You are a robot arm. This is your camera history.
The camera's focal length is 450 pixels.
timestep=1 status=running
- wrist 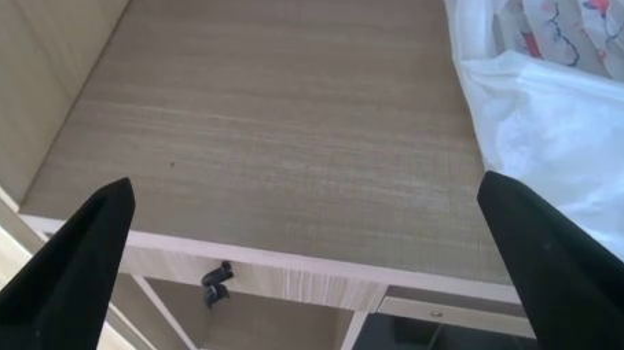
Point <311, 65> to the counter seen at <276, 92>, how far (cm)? The Euclidean distance from point <311, 65> to the counter seen at <276, 92> measures 5.3 cm.
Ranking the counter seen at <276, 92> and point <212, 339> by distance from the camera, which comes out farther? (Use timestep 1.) Of the counter seen at <276, 92> and point <212, 339>, the camera is farther from point <212, 339>.
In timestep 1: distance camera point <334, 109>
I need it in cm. Point <334, 109> is at a depth of 44.6 cm.
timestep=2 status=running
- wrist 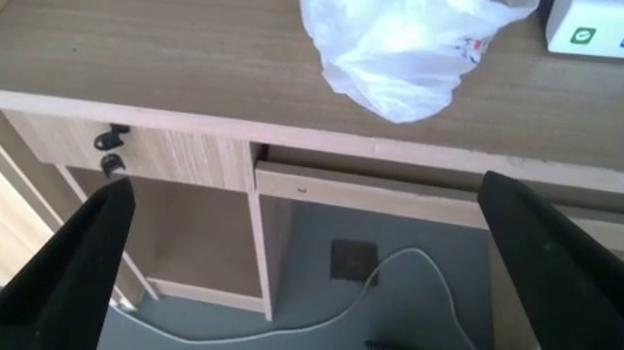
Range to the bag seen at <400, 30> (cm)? The camera depth at the bag seen at <400, 30> is 38.9 cm.
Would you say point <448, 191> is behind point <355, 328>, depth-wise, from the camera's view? nope
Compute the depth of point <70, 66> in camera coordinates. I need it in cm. The distance from the camera to point <70, 66> is 46.4 cm.
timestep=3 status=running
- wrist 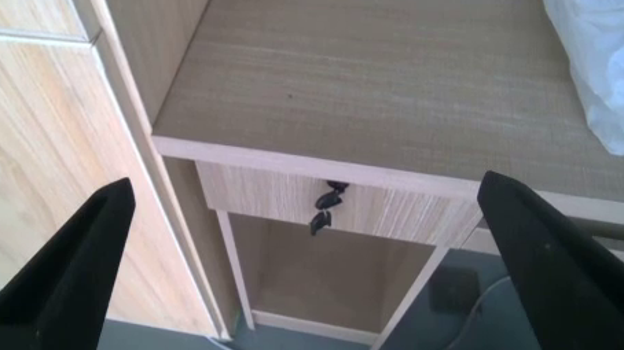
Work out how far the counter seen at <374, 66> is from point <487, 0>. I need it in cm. Taking depth into account, the counter seen at <374, 66> and point <487, 0> are 18.1 cm apart.
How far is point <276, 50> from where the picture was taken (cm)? The estimated depth of point <276, 50> from the camera is 48.3 cm.
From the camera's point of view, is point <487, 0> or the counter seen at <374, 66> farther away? Checking the counter seen at <374, 66> against point <487, 0>, the farther from the camera turns out to be point <487, 0>.
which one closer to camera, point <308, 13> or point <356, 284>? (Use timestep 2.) Between point <308, 13> and point <356, 284>, the one more in the foreground is point <308, 13>.
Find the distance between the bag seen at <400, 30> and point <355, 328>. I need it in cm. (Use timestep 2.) From the bag seen at <400, 30> to point <355, 328> it is 81.9 cm.
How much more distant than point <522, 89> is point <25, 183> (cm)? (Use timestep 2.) The depth of point <25, 183> exceeds that of point <522, 89> by 12.0 cm.
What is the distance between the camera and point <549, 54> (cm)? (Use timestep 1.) Point <549, 54> is at a depth of 49.7 cm.
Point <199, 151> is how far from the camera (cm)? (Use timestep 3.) Along the camera's viewing axis, point <199, 151> is 41.7 cm out.
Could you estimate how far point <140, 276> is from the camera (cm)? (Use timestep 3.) Judging by eye, point <140, 276> is 68.7 cm from the camera.
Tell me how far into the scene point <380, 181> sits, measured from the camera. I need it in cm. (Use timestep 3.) Judging by eye, point <380, 181> is 41.4 cm from the camera.
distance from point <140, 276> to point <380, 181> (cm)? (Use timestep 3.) Point <140, 276> and point <380, 181> sit about 45.8 cm from each other.
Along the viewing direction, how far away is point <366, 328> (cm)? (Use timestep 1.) From the lens, point <366, 328> is about 104.7 cm away.
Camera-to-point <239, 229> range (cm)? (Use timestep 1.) The distance from the camera to point <239, 229> comes out to 36.0 cm.
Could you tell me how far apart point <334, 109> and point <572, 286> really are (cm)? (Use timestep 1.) In the real scene, point <334, 109> and point <572, 286> are separated by 36.5 cm, point to point.
